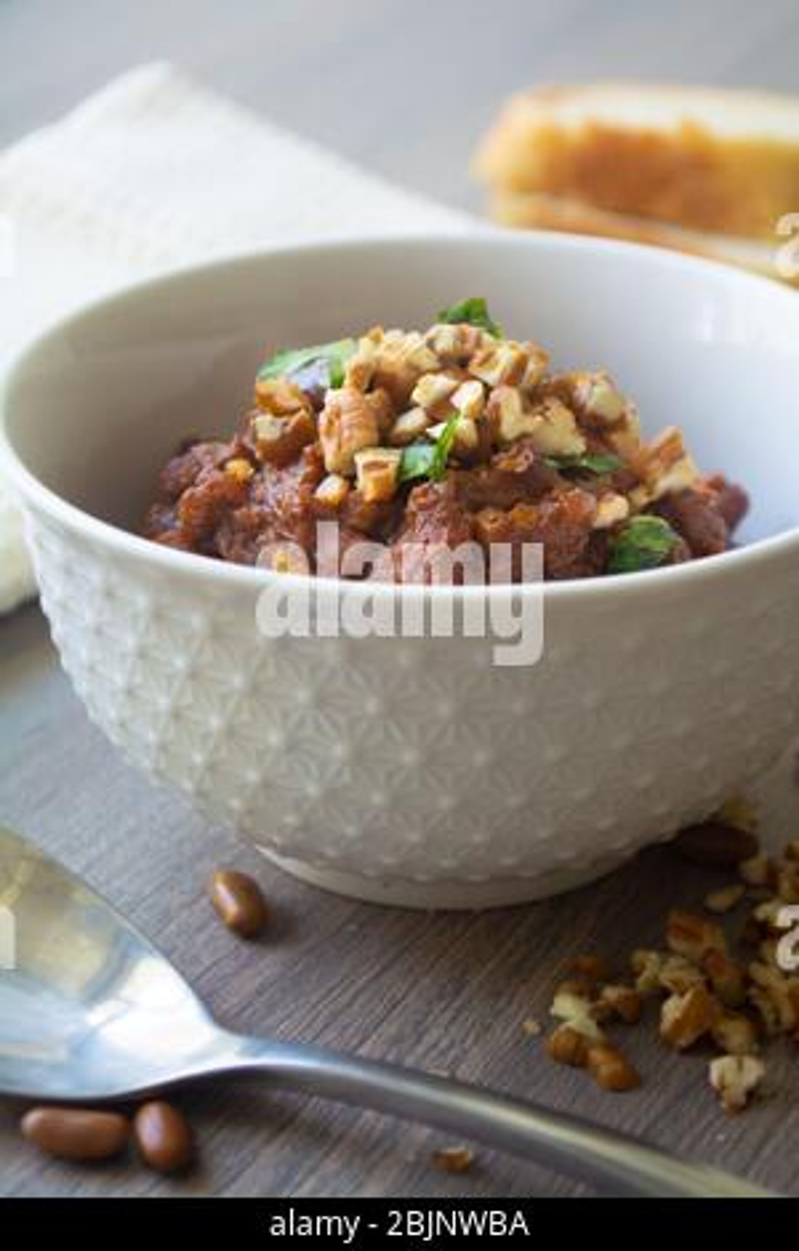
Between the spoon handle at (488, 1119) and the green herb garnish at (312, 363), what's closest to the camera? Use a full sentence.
Checking the spoon handle at (488, 1119) against the green herb garnish at (312, 363), the one with less depth is the spoon handle.

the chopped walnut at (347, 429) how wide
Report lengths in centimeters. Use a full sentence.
Width-wise, the chopped walnut at (347, 429) comes in at 0.9 cm.

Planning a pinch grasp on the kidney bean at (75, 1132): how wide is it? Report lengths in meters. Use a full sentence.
The span of the kidney bean at (75, 1132) from edge to edge is 0.007 m.

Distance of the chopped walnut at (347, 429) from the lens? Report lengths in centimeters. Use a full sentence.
The range from the camera to the chopped walnut at (347, 429) is 42.9 cm.

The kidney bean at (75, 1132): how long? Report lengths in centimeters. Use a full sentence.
The longest measurement of the kidney bean at (75, 1132) is around 1.5 cm.

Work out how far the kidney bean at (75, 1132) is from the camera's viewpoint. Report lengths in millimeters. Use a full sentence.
From the lens, the kidney bean at (75, 1132) is about 389 mm away.

